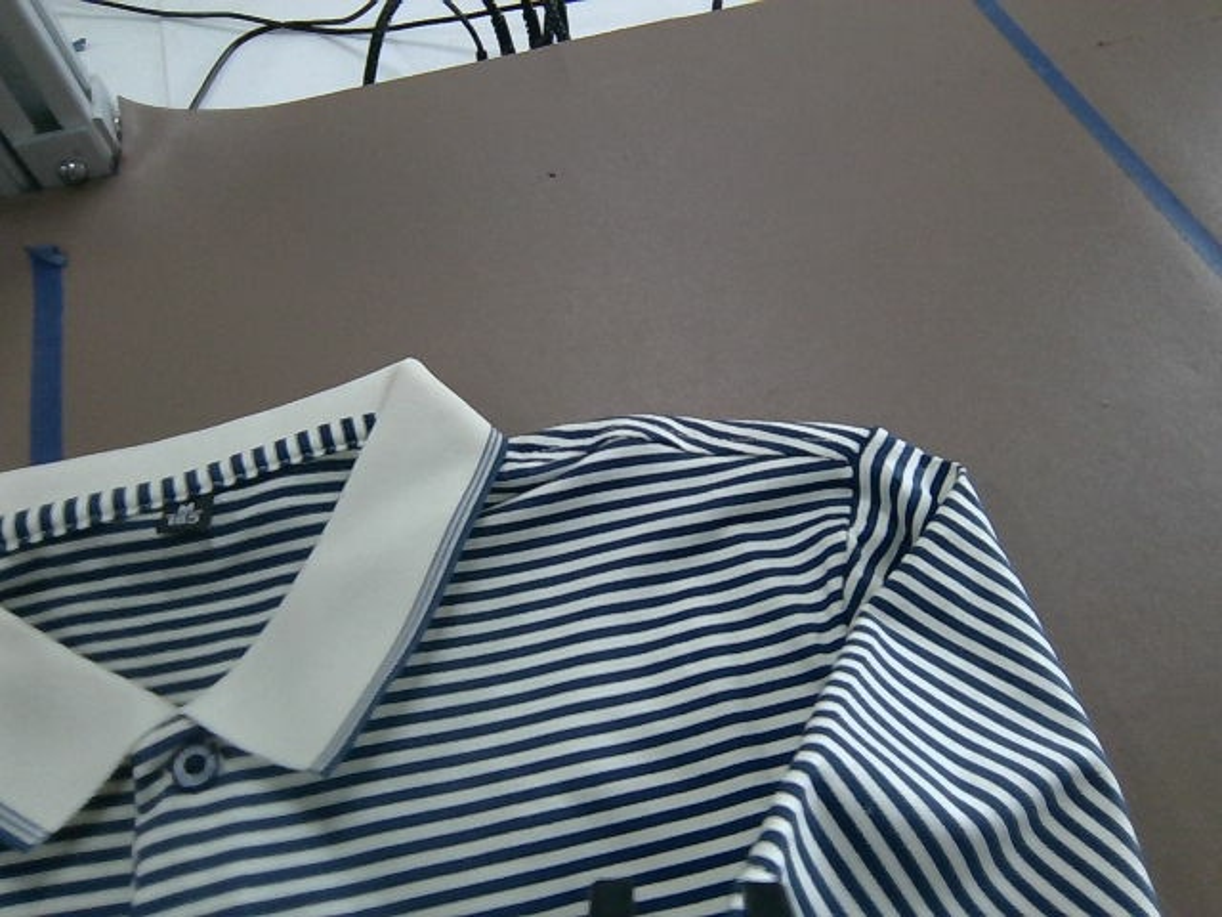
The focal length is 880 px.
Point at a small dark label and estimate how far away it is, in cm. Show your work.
Position in the image: (188, 516)
Edges: (163, 514), (210, 514)
Apparent size = 210 - 163 = 47 px
Real size ~ 1.3 cm
Depth = focal length * real size / apparent size = 880 * 1.3 / 47 = 24.3 cm
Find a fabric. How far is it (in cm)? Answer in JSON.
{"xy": [350, 650], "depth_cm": 22.8}
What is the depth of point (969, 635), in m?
0.229
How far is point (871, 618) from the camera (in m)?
0.233
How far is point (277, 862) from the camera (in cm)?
21.0
